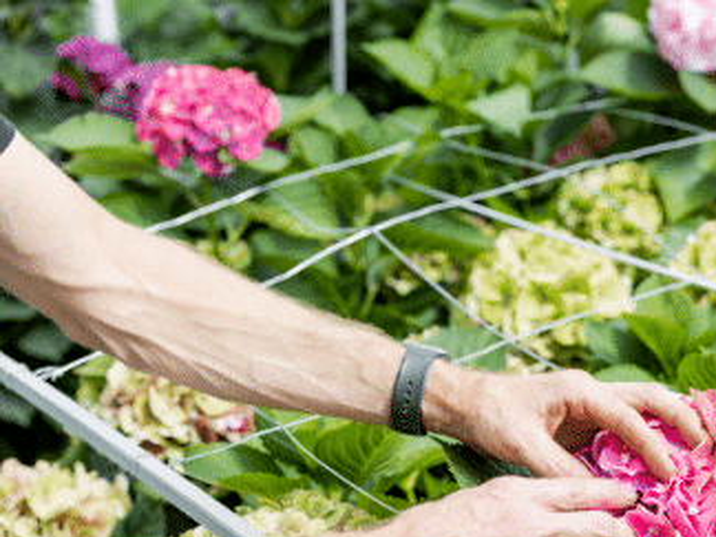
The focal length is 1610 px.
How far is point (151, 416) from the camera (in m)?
1.373
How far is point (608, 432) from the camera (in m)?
1.040
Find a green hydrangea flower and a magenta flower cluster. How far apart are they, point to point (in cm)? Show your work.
Green hydrangea flower: pixel (162, 412), depth ~ 135.9 cm
Magenta flower cluster: pixel (710, 511), depth ~ 99.0 cm
Gap in the image plane ~ 42.6 cm
Depth gap = 135.9 - 99.0 = 36.9 cm
Distance = sqrt(gap in the image plane**2 + depth gap**2) = sqrt(42.6**2 + 36.9**2) = 56.4 cm
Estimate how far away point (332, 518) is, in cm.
114.7
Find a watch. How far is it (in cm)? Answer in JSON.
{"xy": [412, 387], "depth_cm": 108.5}
